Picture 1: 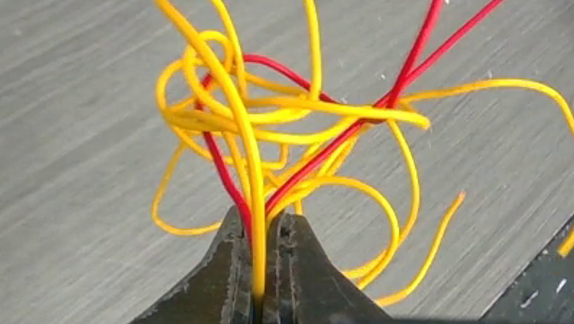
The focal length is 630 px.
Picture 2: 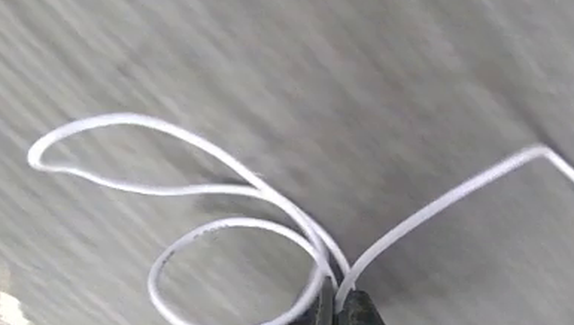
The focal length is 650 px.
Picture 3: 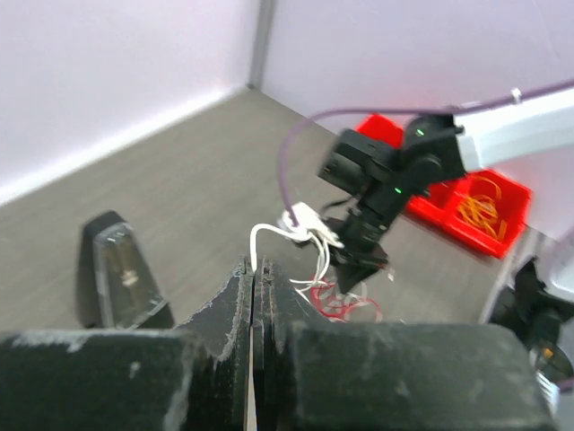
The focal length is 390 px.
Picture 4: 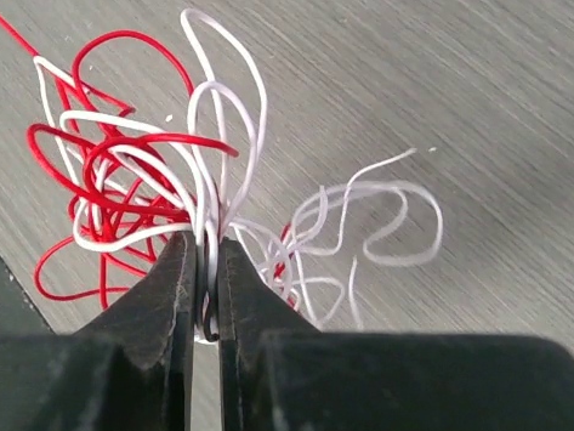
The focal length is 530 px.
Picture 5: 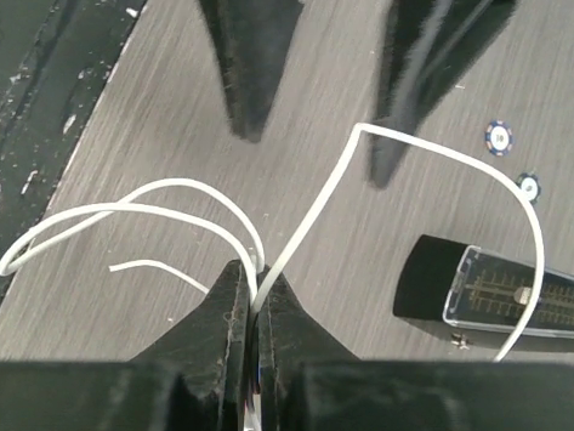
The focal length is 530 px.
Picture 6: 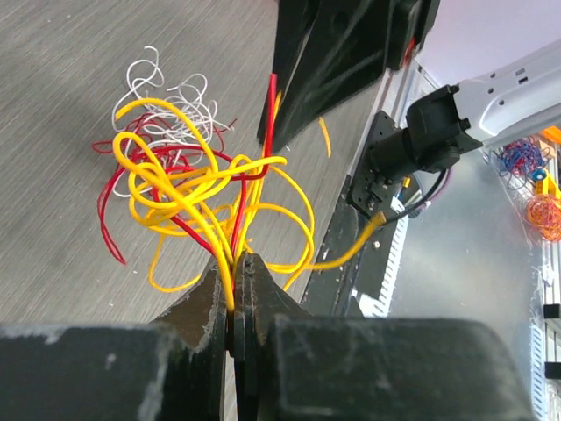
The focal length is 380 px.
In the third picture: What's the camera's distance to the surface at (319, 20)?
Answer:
About 869mm.
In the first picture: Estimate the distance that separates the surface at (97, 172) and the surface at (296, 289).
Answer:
About 228mm.
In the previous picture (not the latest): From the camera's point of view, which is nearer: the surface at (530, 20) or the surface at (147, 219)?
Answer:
The surface at (147, 219).
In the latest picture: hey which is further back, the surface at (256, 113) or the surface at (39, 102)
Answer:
The surface at (256, 113).
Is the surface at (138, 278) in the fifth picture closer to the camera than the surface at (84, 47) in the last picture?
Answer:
No.
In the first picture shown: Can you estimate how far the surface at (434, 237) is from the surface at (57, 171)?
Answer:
About 236mm.
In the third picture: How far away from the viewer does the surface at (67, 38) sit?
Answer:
About 587mm.
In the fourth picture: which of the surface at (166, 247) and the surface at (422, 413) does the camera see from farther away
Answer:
The surface at (166, 247).
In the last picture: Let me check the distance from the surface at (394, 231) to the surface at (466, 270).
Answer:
About 177mm.
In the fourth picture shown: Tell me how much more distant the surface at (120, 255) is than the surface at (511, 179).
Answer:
About 78mm.
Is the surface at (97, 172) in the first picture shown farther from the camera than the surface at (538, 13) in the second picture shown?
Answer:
Yes.
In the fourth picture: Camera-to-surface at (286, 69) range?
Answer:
About 332mm.
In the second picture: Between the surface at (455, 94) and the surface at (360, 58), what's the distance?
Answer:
About 21mm.
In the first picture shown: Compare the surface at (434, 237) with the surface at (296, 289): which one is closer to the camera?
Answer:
The surface at (296, 289).
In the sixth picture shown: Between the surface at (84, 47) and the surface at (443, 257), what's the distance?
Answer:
About 571mm.
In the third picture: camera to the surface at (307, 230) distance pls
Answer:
About 485mm.
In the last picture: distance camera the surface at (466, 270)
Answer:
About 649mm.
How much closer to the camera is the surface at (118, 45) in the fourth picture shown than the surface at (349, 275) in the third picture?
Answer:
188mm.
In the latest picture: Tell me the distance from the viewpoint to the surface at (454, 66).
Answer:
About 757mm.
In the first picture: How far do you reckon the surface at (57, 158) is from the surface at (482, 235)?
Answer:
About 279mm.
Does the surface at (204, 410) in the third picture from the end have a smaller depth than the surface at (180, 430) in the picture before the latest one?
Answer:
No.
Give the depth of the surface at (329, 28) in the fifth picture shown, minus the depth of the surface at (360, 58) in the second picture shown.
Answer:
389mm.
